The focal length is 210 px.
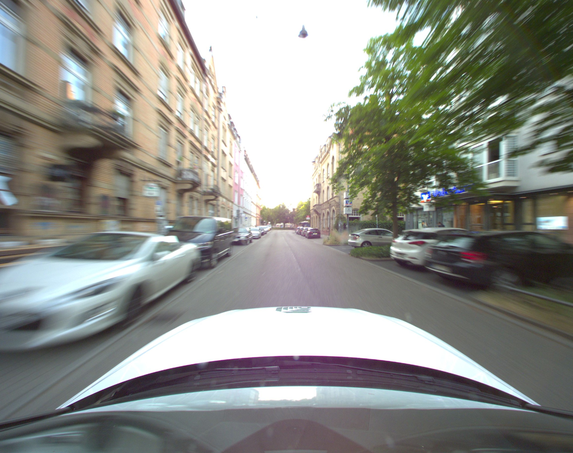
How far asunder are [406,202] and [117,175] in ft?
49.9

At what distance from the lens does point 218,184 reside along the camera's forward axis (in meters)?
25.3

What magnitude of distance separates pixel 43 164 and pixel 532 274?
44.5 feet

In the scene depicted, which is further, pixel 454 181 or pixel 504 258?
pixel 454 181

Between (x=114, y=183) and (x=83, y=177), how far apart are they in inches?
54.3

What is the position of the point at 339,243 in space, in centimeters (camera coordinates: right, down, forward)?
(421, 154, 1829)

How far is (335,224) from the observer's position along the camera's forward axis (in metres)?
28.3

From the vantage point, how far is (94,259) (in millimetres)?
3345

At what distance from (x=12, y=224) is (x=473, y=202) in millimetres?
20336

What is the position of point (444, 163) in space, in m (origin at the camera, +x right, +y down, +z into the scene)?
(6.61, -2.61, 9.19)

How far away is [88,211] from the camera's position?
8249mm

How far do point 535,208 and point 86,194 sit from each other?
20111mm

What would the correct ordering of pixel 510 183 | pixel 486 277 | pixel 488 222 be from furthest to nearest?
pixel 488 222 → pixel 510 183 → pixel 486 277

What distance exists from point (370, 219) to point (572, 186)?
16824 millimetres

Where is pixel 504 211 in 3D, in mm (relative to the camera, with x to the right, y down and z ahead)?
(12014, -739, 12048)

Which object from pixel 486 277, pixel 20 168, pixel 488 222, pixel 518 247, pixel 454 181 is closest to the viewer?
pixel 486 277

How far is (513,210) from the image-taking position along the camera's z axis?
38.1 ft

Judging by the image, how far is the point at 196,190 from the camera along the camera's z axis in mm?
16315

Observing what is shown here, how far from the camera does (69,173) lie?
6.71m

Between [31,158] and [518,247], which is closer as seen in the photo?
[518,247]

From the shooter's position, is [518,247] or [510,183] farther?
[510,183]

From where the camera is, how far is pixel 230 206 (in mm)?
32272

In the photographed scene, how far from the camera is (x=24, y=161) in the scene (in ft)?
20.0
